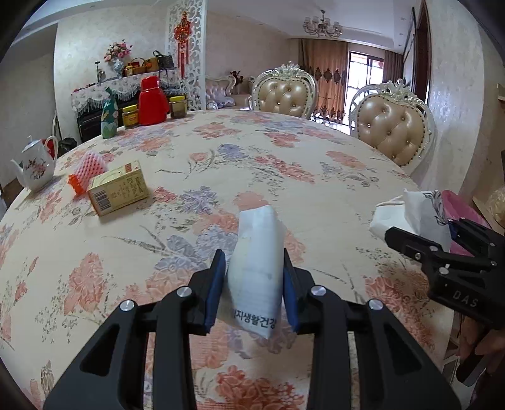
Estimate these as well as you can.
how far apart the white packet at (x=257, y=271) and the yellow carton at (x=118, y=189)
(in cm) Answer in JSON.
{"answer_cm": 26.3}
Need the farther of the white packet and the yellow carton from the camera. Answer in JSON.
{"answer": "yellow carton"}
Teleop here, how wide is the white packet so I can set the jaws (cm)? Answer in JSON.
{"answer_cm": 3.1}
